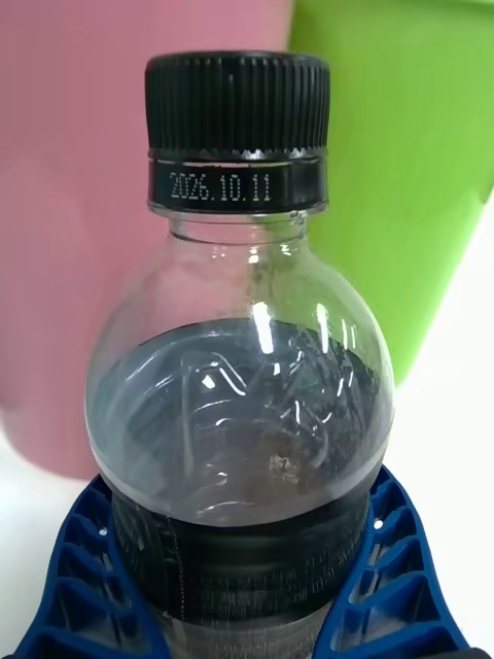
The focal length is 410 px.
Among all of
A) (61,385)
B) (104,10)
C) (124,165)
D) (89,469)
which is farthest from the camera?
(89,469)

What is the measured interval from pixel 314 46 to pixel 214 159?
0.486ft

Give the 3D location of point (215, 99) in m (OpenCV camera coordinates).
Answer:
(-0.005, -0.040, 0.068)

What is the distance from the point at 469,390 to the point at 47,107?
318 millimetres

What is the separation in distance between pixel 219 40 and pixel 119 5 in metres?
0.030

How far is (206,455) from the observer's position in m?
0.081

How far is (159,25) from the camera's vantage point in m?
0.108

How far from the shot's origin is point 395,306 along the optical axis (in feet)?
0.807

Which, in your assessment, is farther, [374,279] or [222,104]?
[374,279]

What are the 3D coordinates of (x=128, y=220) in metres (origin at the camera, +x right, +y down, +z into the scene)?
(-0.040, -0.038, 0.137)

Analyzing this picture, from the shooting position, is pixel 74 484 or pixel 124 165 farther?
pixel 74 484

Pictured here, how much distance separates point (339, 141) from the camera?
0.636ft

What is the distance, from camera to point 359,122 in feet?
0.611

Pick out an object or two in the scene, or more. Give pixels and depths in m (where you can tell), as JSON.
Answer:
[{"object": "bottle", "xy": [241, 413]}, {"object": "pink bin", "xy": [92, 206], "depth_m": 0.131}]

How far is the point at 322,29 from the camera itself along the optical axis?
0.174 meters

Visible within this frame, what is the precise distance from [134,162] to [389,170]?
128 mm

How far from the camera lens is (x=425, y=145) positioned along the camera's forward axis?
0.618ft

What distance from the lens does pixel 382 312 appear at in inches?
9.68
